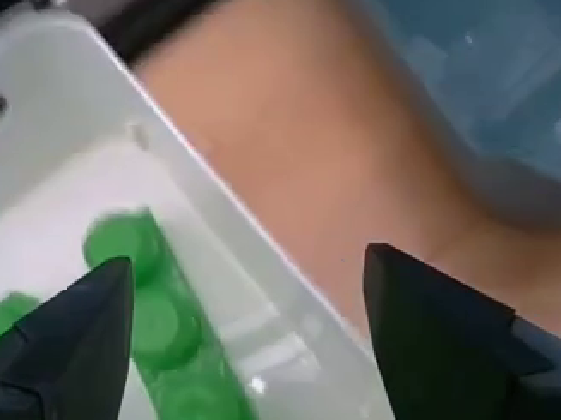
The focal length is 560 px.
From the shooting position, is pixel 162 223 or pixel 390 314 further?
pixel 162 223

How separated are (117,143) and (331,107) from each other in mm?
101

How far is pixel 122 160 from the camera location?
0.253 meters

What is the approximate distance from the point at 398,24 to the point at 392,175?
2.93 inches

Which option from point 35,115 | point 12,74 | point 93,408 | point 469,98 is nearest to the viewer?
point 93,408

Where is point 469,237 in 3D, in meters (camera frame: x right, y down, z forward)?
(0.072, 0.011, 0.236)

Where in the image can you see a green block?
[163,350]

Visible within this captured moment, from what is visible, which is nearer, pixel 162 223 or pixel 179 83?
pixel 162 223

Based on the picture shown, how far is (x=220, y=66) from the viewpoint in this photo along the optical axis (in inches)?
10.58

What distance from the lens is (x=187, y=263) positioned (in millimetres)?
237

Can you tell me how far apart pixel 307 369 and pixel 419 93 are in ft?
0.378

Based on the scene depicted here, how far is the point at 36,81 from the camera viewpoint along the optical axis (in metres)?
0.211

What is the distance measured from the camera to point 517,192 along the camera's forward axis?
212 millimetres

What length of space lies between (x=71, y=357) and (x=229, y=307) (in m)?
0.168

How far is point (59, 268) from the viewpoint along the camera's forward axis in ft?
0.782

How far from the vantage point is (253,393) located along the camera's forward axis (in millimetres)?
220

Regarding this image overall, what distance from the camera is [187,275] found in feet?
0.770

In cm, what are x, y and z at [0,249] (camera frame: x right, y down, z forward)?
(-13.1, 1.9, 24.2)
